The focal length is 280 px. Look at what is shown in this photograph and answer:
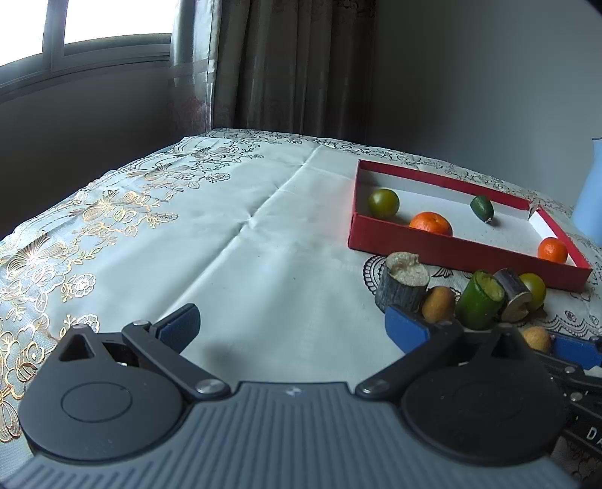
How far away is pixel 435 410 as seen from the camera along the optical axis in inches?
1.85

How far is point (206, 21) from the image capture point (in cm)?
53.7

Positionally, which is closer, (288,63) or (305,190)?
(305,190)

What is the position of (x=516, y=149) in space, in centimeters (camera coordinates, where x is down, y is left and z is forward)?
(-35.2, -88.8, 81.1)

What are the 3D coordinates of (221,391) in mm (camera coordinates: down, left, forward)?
(38, 18, 60)

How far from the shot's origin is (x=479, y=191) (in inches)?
13.86

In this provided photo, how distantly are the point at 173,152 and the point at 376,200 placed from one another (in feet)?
1.258

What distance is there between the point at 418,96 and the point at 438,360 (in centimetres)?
126.9

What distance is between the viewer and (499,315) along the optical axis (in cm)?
17.1

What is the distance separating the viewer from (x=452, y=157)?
40.63 inches

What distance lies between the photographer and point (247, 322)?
0.552ft

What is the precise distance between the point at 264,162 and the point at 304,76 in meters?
0.567

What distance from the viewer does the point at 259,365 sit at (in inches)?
5.63

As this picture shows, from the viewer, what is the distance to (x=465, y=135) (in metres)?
0.956

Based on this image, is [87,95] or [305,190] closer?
[305,190]

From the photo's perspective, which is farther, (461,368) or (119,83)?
(119,83)

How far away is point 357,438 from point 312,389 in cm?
1.9
